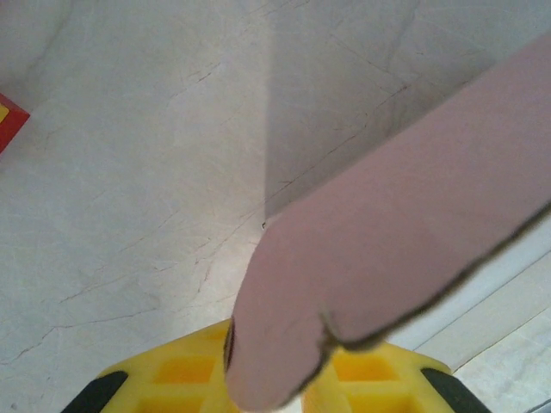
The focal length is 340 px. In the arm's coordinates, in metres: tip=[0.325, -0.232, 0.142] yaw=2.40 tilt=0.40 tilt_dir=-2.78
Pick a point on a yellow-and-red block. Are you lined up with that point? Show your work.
Yellow-and-red block: pixel (14, 116)
Going straight down, the gripper lands at: (235, 245)
Gap right in the picture ~ -0.112 m
Gap up in the picture ~ 0.075 m
Picture right, in the arm's axes = (cos(yaw), sin(yaw)) = (cos(2.40), sin(2.40)) = (-0.737, 0.675)
Picture up, in the arm's axes = (-sin(yaw), cos(yaw)) = (-0.675, -0.737)
Move = gap right * picture right + gap up * picture up = -0.112 * (-0.737, 0.675) + 0.075 * (-0.675, -0.737) = (0.032, -0.131) m
Goal = tip + move = (0.325, -0.232) + (0.032, -0.131) = (0.357, -0.363) m
Distance to move = sqrt(0.032**2 + (-0.131)**2) = 0.135 m
Lined up (within 0.02 m)? 0.135 >= 0.02, so no
